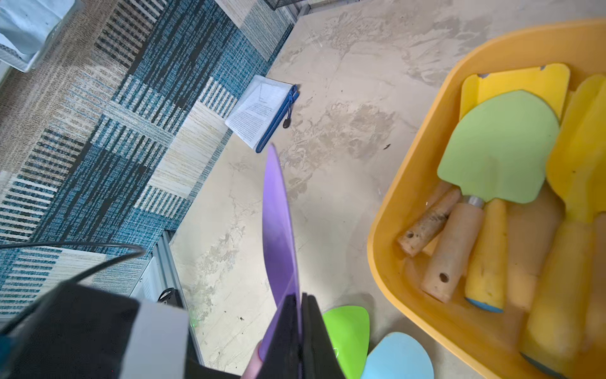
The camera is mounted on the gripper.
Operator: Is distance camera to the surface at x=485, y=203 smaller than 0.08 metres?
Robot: nope
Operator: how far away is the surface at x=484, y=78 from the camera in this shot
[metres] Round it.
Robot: around 0.21 metres
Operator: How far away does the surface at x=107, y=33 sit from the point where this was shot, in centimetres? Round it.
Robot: around 44 centimetres
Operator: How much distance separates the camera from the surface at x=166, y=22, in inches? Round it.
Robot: around 19 inches
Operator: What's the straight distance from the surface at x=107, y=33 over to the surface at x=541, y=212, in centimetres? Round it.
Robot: around 73 centimetres
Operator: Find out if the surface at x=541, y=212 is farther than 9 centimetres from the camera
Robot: yep
